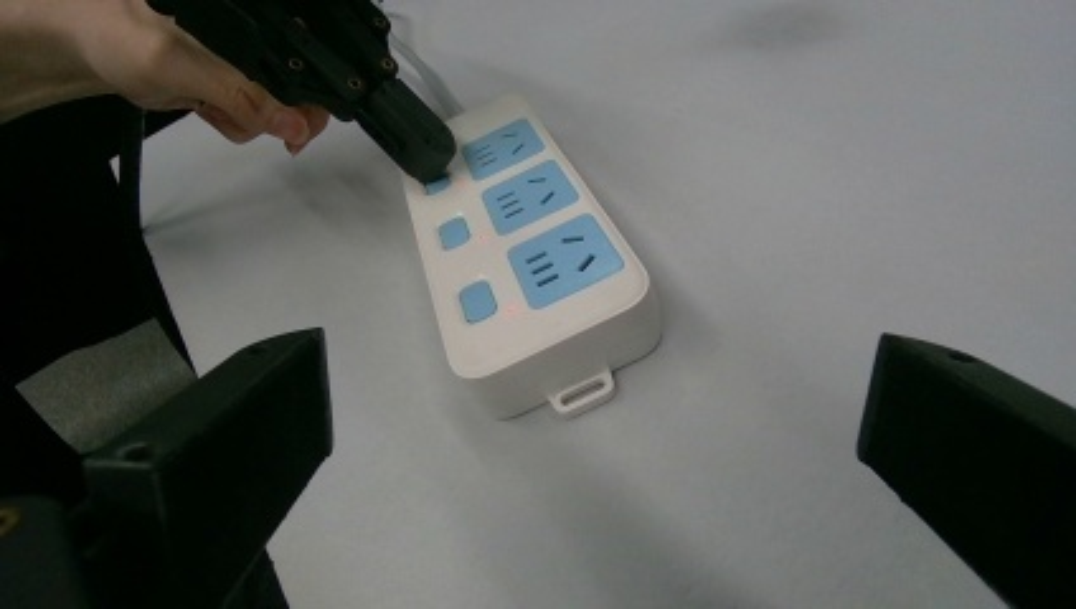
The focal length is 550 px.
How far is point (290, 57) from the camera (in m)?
0.213
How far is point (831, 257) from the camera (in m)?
0.191
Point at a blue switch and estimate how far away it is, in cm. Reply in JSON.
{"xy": [475, 295], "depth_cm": 19.1}
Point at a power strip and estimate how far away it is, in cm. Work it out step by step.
Position in the image: (544, 295)
Opposite edges: (439, 323), (601, 209)
Span in pixels = √((601 - 439)² + (323 - 209)²) = 198 px
Actual span ≈ 7.0 cm
Depth = focal length × actual span / span in pixels = 550 × 7.0 / 198 = 19.4 cm
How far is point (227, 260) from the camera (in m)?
0.318
